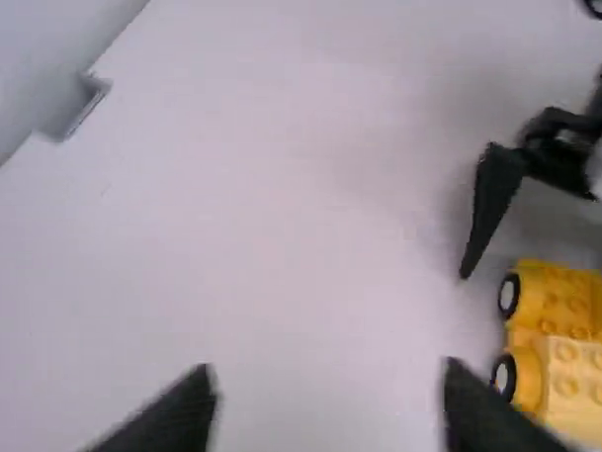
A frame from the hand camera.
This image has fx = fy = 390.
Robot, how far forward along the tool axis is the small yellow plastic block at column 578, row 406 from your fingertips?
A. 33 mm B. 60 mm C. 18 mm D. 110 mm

B. 60 mm

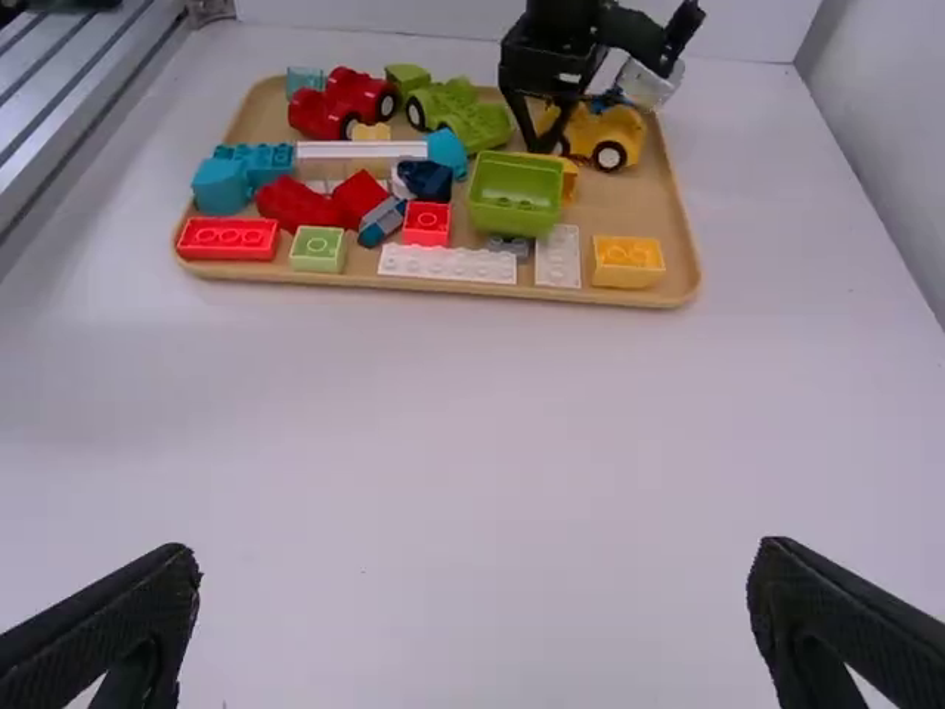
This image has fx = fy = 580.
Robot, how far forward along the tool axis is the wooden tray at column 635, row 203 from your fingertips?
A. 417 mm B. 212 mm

A. 417 mm

